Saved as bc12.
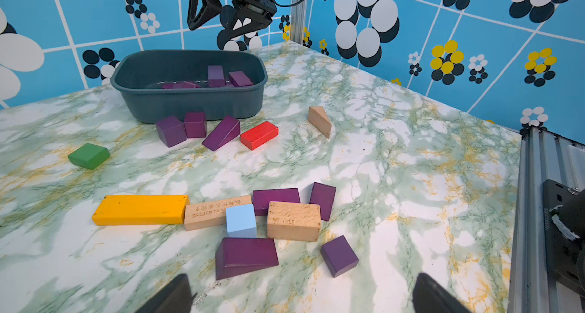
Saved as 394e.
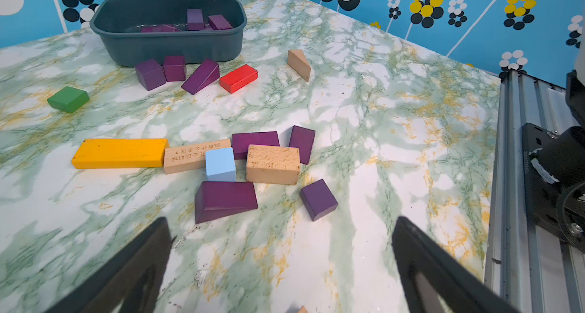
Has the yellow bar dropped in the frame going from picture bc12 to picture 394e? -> no
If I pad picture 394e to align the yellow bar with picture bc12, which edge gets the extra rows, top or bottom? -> top
